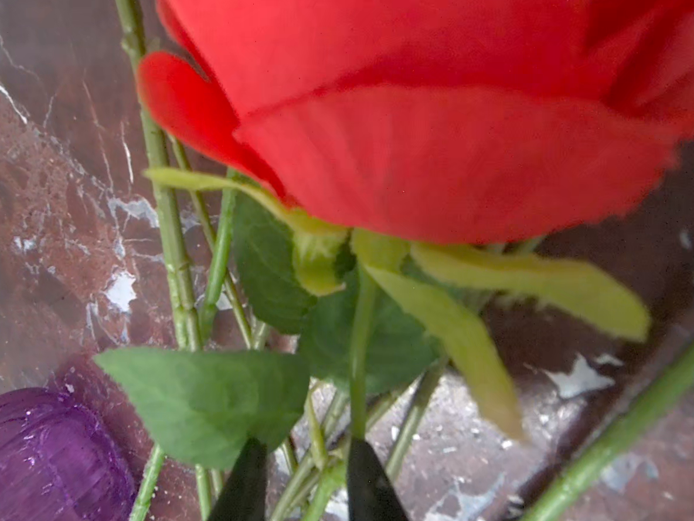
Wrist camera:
In this picture, the stem at pixel x=604, y=447 is left of the gripper or right? Right
